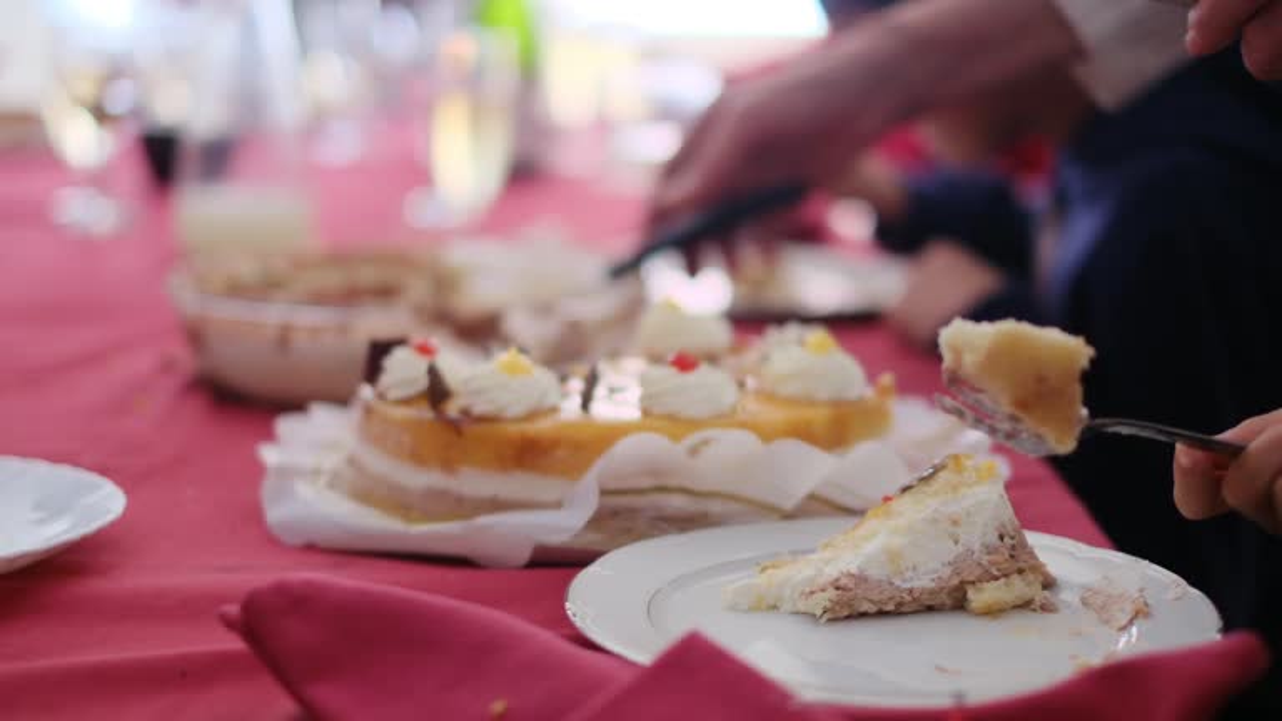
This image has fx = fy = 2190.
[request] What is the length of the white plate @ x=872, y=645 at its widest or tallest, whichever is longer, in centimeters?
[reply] Around 19.6cm.
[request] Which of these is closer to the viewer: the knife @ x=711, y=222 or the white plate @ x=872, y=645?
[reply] The white plate.
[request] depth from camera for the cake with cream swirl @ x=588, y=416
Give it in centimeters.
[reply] Around 80.0cm.
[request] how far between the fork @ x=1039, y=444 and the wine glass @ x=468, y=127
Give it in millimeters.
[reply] Around 1031mm.
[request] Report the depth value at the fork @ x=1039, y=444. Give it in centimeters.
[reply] Around 70.8cm.
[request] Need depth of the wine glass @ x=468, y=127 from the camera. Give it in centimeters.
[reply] Around 168.3cm.
